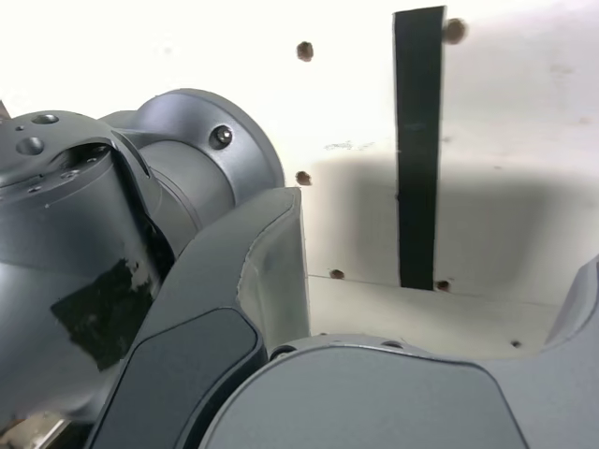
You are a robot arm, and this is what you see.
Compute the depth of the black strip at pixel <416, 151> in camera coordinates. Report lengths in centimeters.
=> 17.8
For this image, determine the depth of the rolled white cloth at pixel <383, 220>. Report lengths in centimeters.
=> Not in view.
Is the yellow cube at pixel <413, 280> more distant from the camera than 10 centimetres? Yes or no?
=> Not in view.
